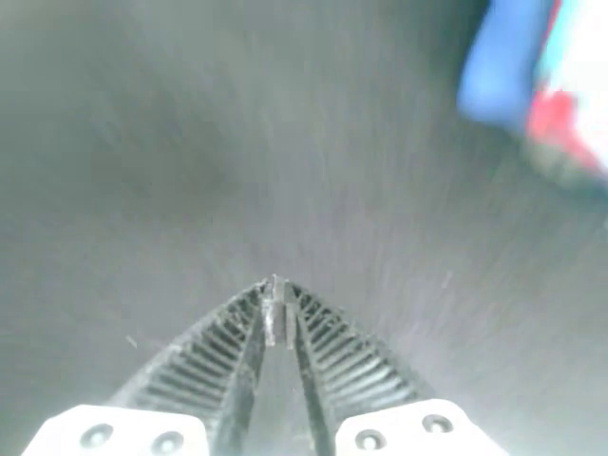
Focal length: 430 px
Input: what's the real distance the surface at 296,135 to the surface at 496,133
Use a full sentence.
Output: The surface at 496,133 lies at a distance from the surface at 296,135 of about 9.0 centimeters.
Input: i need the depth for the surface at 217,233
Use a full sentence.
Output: The surface at 217,233 has a depth from the camera of 18.0 centimeters.
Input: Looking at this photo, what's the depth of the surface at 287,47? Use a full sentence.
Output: Along the camera's viewing axis, the surface at 287,47 is 17.8 centimeters out.
